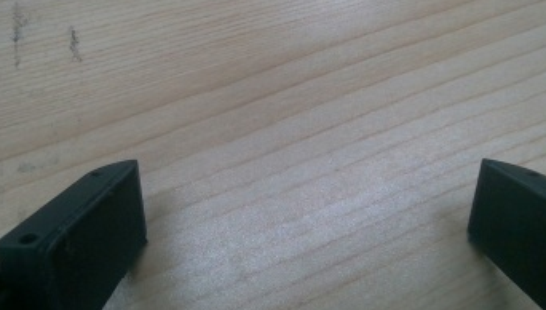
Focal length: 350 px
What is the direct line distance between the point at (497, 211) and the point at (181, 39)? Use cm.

Roughly 11.5 centimeters

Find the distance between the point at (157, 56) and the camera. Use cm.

Roughly 12.7 centimeters

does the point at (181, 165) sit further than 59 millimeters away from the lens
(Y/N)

Y

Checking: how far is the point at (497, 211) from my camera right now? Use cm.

Roughly 7.8 centimeters

